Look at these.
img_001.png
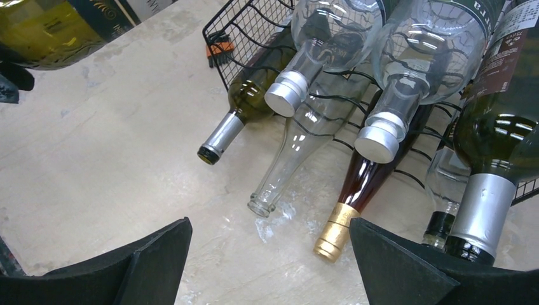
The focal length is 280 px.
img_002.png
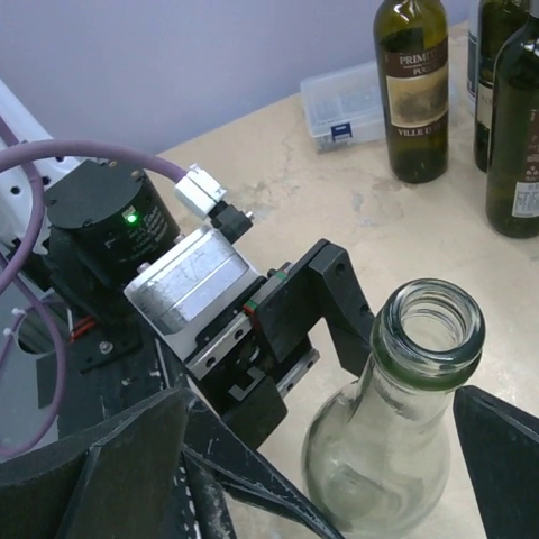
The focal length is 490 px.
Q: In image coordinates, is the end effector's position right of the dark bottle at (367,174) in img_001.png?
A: Nope.
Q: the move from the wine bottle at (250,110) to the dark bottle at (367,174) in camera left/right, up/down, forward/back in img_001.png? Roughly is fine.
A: Right by 0.14 metres, down by 0.08 metres, back by 0.05 metres.
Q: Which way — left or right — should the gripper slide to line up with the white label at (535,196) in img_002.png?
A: Right.
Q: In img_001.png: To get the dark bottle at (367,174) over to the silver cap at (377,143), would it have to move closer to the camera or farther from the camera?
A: Closer.
